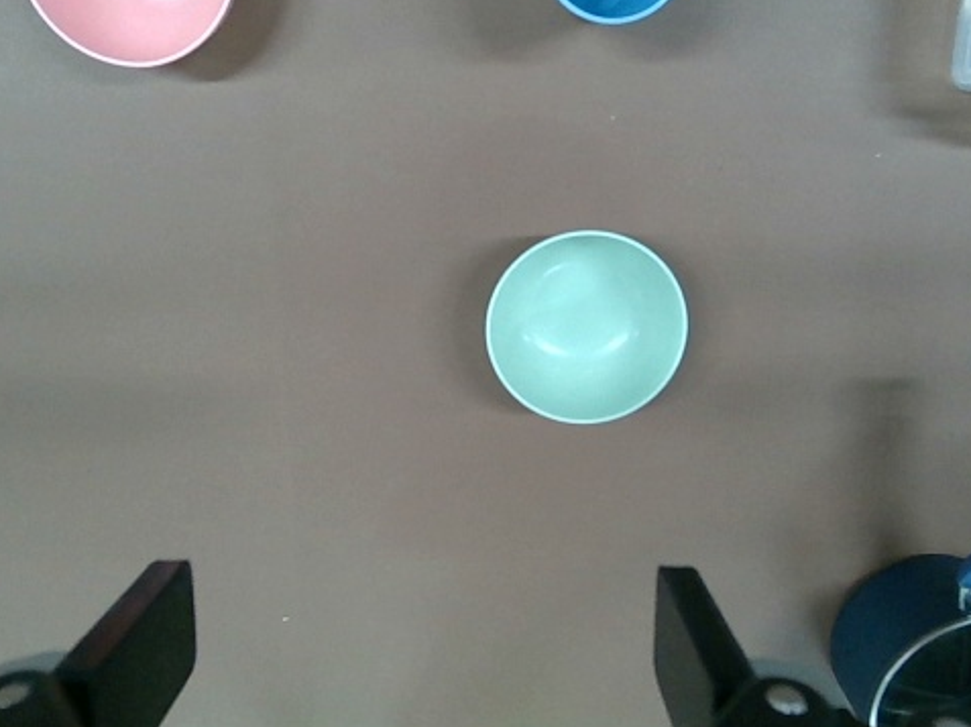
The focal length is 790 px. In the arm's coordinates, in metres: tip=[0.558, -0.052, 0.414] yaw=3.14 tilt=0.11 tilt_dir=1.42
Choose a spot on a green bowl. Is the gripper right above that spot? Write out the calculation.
Green bowl: at (589, 308)
Going straight down, the gripper lands at: (471, 253)
Offset right in the image ≈ 0.085 m
Offset up in the image ≈ -0.041 m
Image right, in the arm's axes = (cos(yaw), sin(yaw)) = (cos(3.14), sin(3.14)) = (-1.000, 0.002)
Image up, in the arm's axes = (-sin(yaw), cos(yaw)) = (-0.002, -1.000)
Move = offset right × image right + offset up × image up = 0.085 × (-1.000, 0.002) + (-0.041) × (-0.002, -1.000) = (-0.085, 0.041) m
New position = tip + move = (0.558, -0.052) + (-0.085, 0.041) = (0.473, -0.011) m
Length of the move = √((-0.085)² + 0.041²) = 0.094 m
Lined up (within 0.02 m)? 0.094 ≥ 0.02, so no
